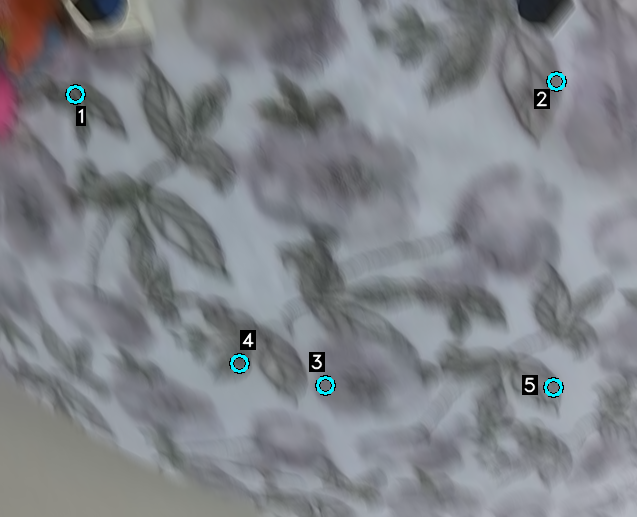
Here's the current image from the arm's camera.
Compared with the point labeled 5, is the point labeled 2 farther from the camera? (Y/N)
N
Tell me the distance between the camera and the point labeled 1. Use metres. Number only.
0.199
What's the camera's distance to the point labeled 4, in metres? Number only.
0.271
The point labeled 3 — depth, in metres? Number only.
0.272
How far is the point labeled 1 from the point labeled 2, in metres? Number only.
0.220
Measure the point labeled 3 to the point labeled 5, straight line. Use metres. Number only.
0.137
